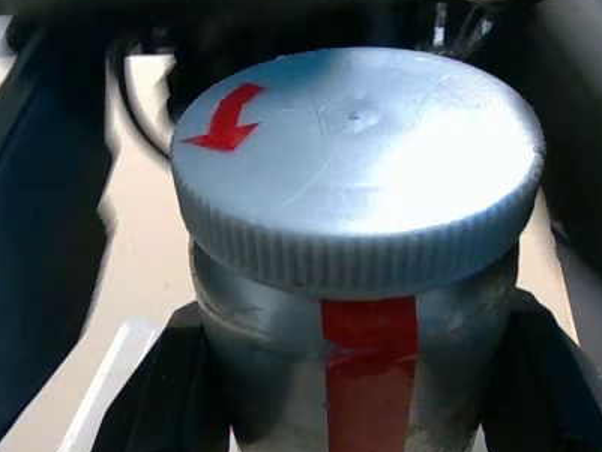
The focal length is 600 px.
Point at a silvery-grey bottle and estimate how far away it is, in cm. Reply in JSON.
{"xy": [358, 182], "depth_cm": 8.3}
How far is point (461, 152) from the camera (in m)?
0.09
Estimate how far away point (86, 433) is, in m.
0.30
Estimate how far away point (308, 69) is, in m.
0.11
